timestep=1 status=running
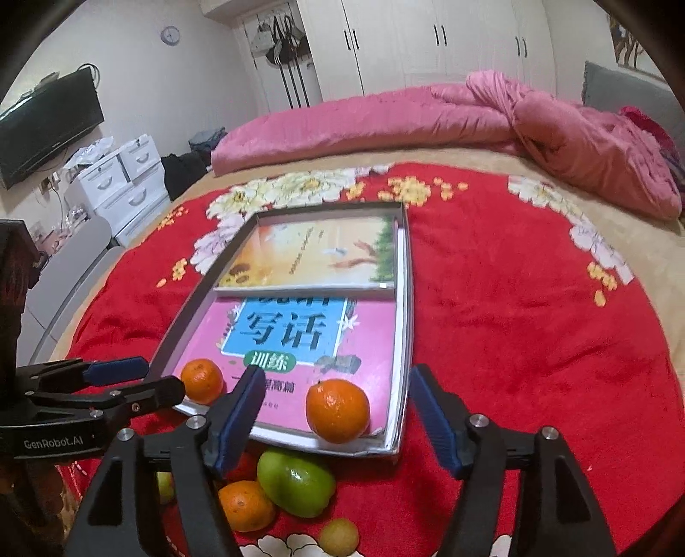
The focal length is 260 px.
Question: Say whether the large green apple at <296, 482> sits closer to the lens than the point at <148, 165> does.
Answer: yes

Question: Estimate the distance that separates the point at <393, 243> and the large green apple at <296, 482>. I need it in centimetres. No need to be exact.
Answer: roughly 26 cm

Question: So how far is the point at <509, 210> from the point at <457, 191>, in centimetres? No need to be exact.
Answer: roughly 9 cm

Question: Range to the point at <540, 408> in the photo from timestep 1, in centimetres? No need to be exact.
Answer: roughly 14 cm

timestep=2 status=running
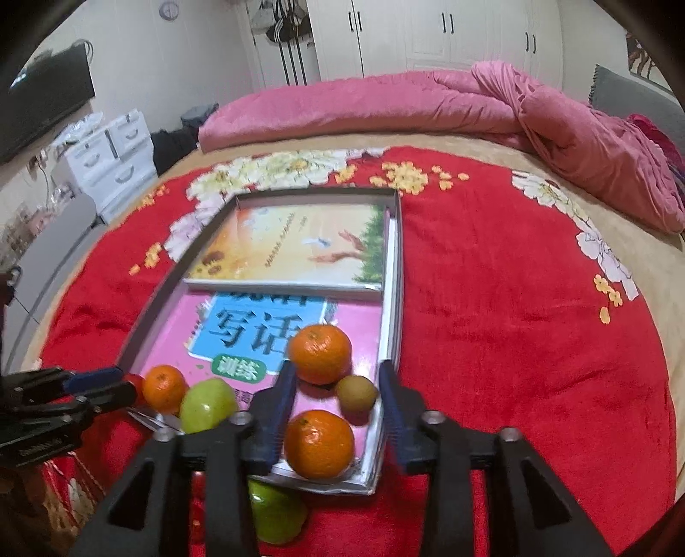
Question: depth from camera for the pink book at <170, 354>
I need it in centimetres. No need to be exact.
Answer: roughly 20 cm

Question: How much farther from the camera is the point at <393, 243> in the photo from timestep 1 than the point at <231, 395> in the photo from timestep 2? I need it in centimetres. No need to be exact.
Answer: 14 cm

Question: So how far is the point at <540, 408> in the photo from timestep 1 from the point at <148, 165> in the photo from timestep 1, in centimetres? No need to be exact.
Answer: roughly 179 cm

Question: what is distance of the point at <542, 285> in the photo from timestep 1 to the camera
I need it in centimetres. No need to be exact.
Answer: roughly 21 cm

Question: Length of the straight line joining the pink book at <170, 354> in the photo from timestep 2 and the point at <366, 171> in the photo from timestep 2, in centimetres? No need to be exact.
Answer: roughly 35 cm

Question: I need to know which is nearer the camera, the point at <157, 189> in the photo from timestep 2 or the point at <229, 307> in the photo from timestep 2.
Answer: the point at <229, 307> in the photo from timestep 2

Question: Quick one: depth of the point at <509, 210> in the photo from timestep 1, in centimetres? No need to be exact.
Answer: roughly 29 cm

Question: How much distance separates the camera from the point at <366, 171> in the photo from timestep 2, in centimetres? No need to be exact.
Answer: roughly 36 cm

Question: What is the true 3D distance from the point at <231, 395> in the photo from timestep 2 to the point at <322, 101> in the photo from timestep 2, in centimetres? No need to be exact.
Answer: roughly 70 cm

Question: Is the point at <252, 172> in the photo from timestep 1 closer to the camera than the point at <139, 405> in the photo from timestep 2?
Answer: no

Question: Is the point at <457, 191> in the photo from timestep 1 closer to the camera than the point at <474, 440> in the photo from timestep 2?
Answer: no

